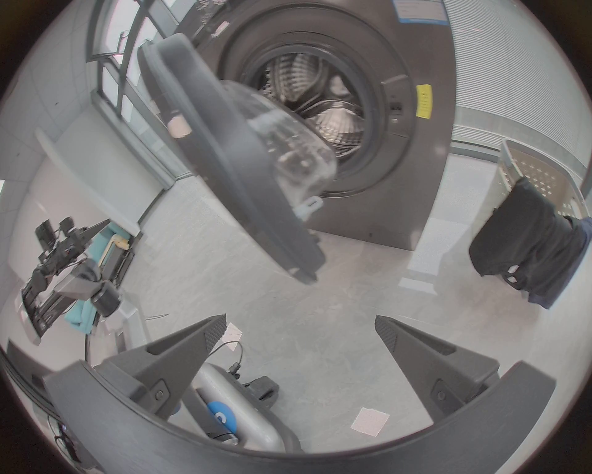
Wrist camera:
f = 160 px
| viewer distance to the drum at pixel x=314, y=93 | 45.1 cm |
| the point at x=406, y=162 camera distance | 25.8 cm |
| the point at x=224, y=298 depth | 70.5 cm |
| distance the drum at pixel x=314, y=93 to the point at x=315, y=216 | 45.8 cm |
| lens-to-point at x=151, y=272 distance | 120.3 cm |
